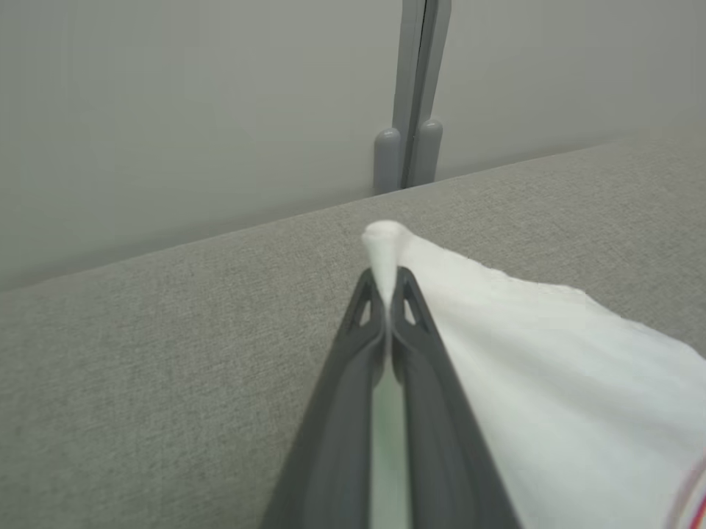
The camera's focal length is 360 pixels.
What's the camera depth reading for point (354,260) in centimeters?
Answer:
20.1
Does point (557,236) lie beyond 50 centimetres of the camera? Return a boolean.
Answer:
false
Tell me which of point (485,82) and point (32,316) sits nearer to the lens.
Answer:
point (32,316)
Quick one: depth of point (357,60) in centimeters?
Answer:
39.9
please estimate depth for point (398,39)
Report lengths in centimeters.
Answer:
39.0
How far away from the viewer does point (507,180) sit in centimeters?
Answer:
25.0
